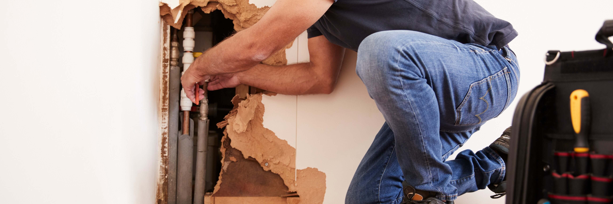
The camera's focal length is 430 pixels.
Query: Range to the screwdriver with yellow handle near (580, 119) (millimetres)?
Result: About 1096 mm.
